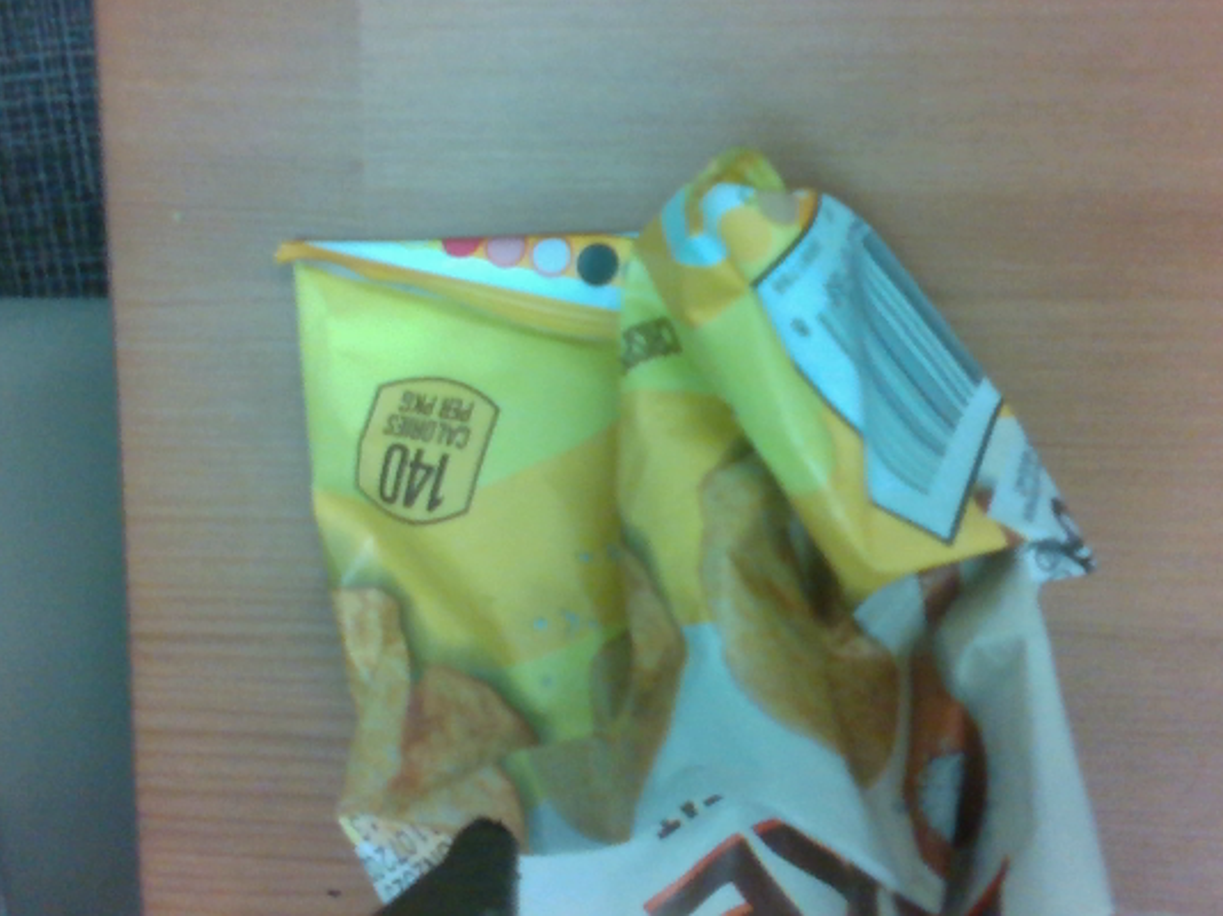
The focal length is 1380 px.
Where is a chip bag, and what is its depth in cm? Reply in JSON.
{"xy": [695, 532], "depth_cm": 13.6}
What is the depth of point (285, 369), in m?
0.178
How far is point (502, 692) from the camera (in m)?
0.161
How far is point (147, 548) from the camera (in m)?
0.185
